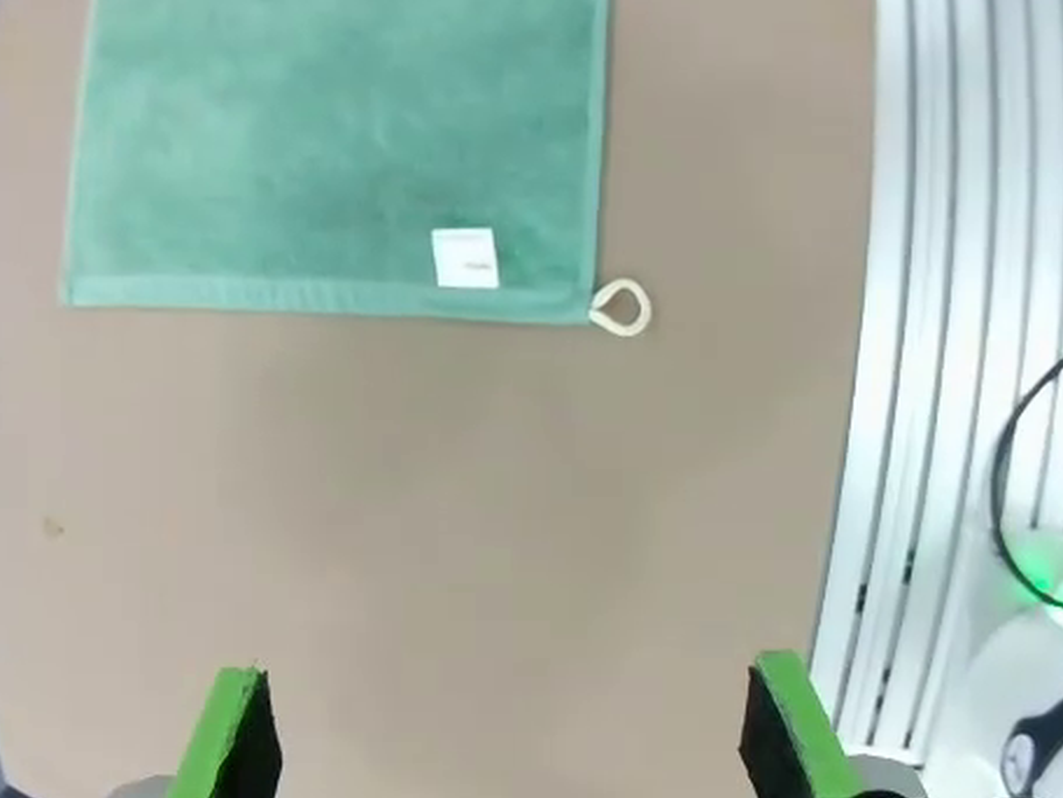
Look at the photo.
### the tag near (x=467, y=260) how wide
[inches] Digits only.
1.3

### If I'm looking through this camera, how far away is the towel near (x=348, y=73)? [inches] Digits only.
17.1

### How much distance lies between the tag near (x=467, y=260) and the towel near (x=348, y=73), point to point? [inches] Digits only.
5.1

